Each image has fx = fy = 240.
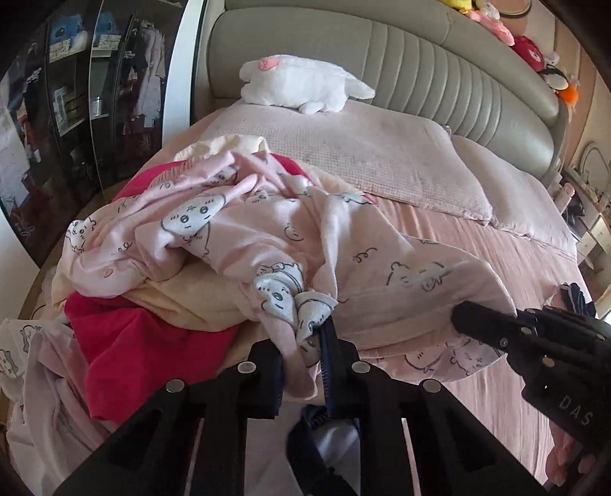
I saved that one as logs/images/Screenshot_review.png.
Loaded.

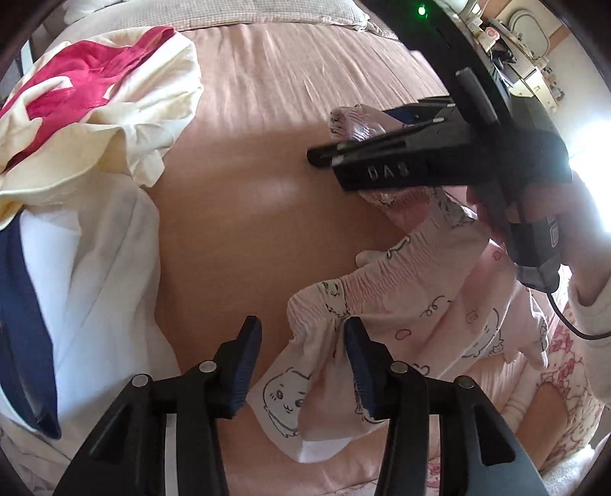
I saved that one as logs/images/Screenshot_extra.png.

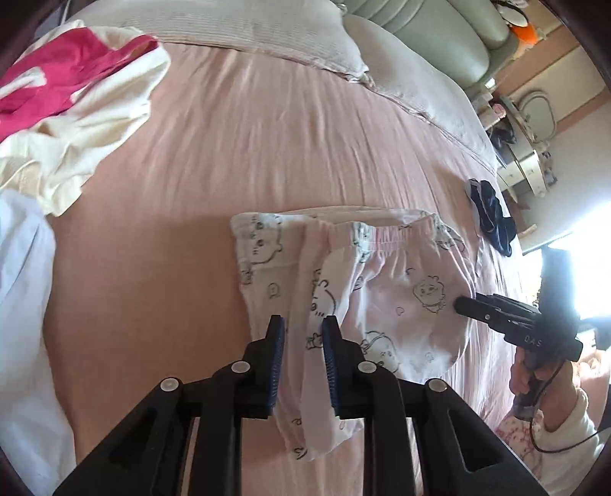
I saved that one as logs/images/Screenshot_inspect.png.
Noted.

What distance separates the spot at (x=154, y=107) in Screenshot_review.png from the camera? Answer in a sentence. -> The spot at (x=154, y=107) in Screenshot_review.png sits about 927 mm away.
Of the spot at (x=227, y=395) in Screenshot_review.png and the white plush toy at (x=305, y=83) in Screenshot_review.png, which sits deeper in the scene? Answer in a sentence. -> I think the white plush toy at (x=305, y=83) in Screenshot_review.png.
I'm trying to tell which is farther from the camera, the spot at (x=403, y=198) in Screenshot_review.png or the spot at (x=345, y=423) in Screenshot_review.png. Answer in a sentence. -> My answer is the spot at (x=403, y=198) in Screenshot_review.png.
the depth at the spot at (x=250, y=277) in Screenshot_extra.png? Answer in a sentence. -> That's 125 mm.
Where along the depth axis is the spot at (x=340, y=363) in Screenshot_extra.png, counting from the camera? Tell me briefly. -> 108 mm or so.
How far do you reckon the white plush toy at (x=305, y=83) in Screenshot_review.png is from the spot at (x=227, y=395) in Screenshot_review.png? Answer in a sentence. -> I get 556 mm.
